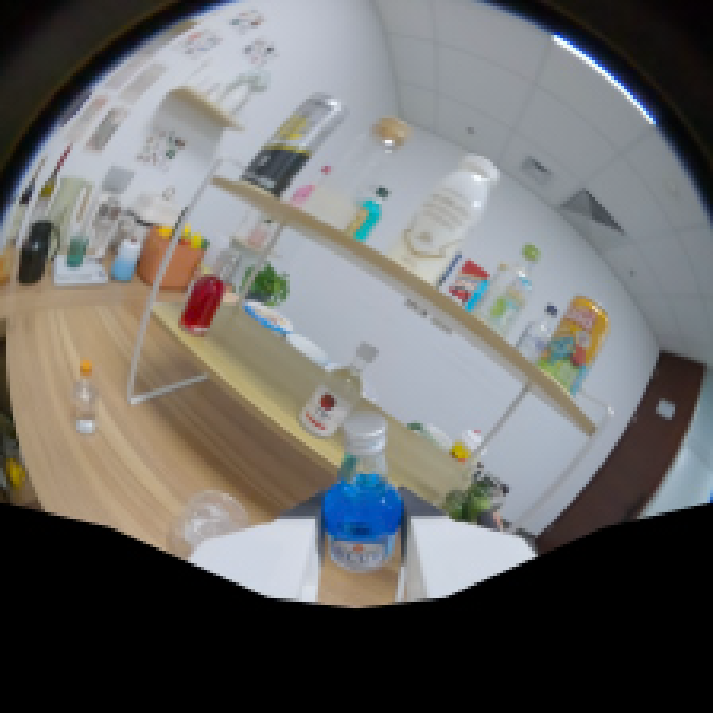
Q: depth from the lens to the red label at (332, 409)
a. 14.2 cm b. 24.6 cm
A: b
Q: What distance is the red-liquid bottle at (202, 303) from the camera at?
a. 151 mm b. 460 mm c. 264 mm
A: c
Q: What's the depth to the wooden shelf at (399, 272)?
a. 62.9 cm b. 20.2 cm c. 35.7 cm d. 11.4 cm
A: b
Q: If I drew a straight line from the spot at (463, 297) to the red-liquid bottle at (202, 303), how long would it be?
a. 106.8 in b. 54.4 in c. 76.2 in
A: c
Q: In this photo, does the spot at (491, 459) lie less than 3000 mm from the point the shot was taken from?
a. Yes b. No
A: a
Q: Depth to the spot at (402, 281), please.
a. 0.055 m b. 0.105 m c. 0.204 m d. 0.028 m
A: c
